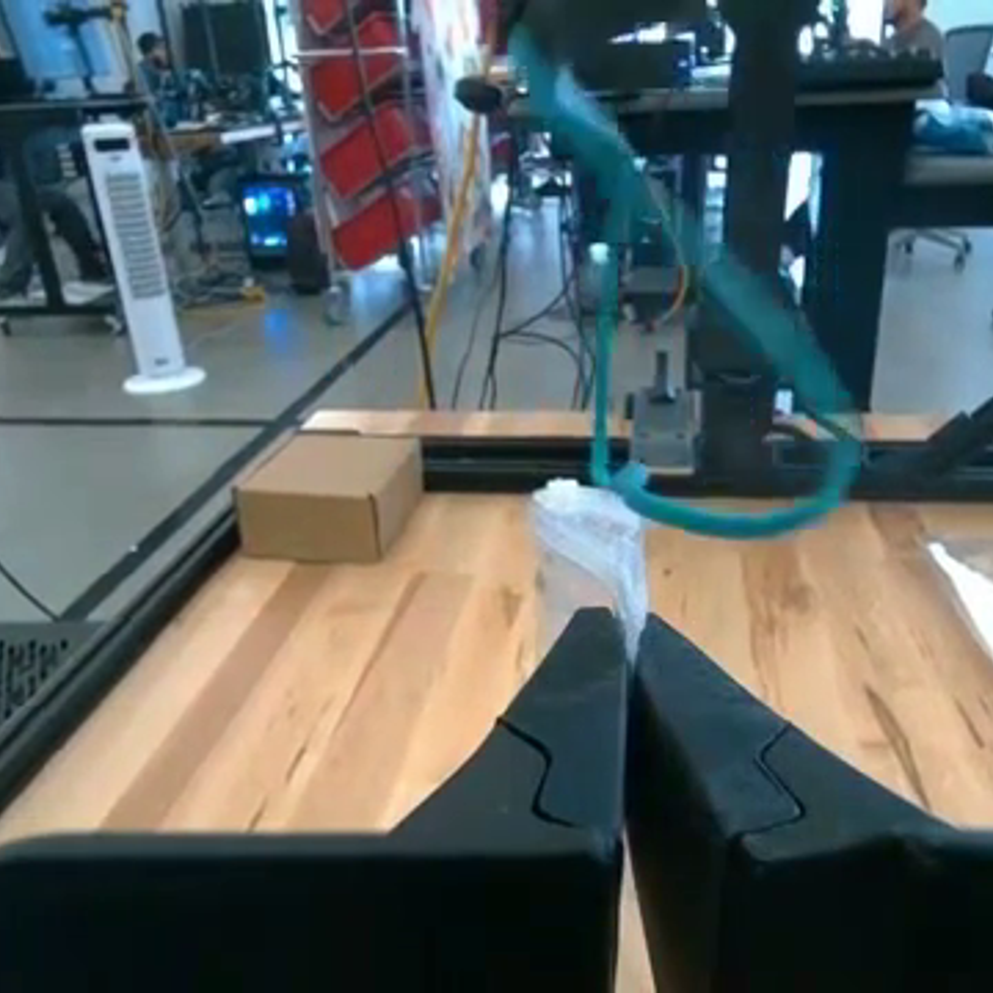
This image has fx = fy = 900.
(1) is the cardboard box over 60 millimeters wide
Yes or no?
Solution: yes
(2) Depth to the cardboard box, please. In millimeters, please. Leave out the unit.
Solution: 608
